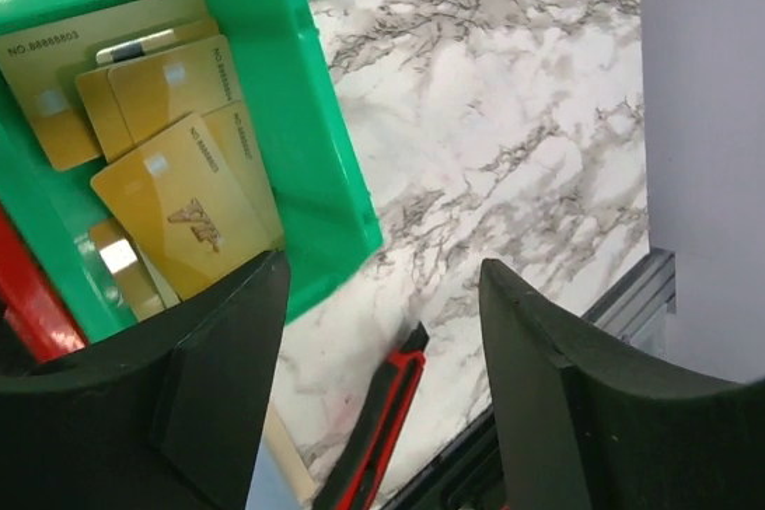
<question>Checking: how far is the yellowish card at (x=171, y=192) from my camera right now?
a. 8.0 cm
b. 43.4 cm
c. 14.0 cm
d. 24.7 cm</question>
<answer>d.</answer>
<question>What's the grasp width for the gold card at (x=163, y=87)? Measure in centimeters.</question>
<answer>2.8 cm.</answer>
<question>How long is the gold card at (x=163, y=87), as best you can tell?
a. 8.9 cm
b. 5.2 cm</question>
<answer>b.</answer>
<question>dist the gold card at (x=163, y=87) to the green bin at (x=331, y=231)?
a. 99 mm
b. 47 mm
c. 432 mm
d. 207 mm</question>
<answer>a.</answer>
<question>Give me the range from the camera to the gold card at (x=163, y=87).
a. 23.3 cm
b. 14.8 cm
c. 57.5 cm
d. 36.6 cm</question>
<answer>a.</answer>
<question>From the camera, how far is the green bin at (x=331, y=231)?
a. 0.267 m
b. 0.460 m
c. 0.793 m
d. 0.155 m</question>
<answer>a.</answer>
